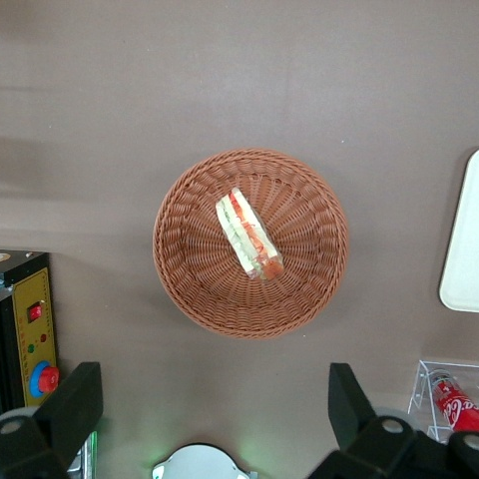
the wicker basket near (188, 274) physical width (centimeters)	29.1
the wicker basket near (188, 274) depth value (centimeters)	63.2
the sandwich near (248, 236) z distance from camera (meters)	0.531
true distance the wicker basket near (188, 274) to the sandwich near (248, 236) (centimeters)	15.4
